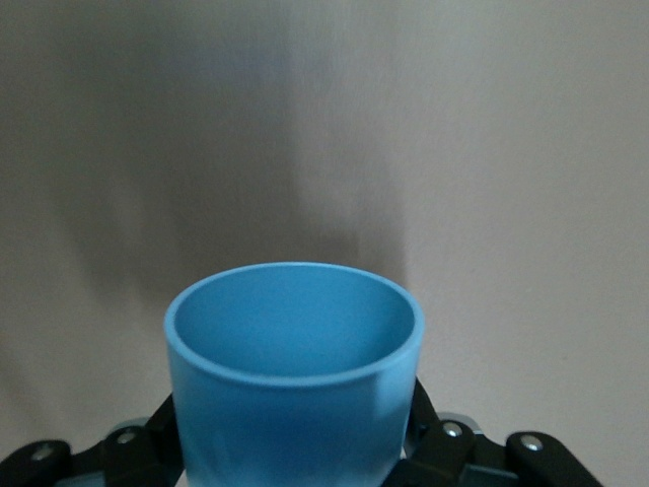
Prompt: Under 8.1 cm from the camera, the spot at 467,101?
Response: no

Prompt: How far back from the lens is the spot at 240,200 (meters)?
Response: 0.170 m

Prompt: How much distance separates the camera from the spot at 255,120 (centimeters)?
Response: 16.8 cm

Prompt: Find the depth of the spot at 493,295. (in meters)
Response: 0.184 m

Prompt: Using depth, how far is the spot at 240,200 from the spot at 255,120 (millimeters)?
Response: 35 mm

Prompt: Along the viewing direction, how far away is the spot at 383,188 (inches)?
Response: 6.9 in

